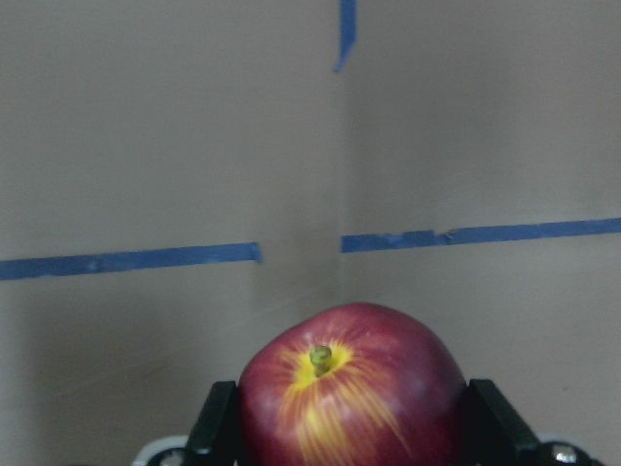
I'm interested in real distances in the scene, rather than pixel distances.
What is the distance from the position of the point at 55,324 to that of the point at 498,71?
29.6 cm

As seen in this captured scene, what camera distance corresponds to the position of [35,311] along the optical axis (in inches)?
9.50

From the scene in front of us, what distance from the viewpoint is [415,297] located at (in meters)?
0.282

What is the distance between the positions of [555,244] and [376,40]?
0.175 m

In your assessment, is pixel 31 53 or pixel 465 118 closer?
pixel 31 53

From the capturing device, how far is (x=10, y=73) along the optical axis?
232 mm

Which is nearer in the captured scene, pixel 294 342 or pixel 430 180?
pixel 294 342

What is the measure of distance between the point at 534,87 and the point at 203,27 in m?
0.205

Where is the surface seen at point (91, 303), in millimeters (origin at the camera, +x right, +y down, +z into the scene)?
(-118, 38, 246)

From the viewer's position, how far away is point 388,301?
0.914 feet

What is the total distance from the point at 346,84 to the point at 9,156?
0.602ft

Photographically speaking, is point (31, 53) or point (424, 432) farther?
point (31, 53)

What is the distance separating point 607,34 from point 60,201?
350 millimetres

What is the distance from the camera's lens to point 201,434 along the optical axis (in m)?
0.119

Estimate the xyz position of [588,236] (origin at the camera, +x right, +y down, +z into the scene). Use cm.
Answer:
(18.6, 0.3, 30.4)

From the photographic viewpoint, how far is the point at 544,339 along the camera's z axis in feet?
0.990

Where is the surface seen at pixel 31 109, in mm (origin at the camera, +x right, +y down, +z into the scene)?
(-143, -63, 235)

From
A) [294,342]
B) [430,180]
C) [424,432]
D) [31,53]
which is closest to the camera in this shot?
[424,432]

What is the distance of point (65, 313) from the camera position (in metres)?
0.244

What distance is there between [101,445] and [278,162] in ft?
0.607

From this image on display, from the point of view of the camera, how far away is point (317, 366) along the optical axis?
0.465 ft

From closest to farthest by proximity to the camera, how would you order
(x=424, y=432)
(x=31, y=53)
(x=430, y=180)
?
(x=424, y=432), (x=31, y=53), (x=430, y=180)

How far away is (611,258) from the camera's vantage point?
309 millimetres
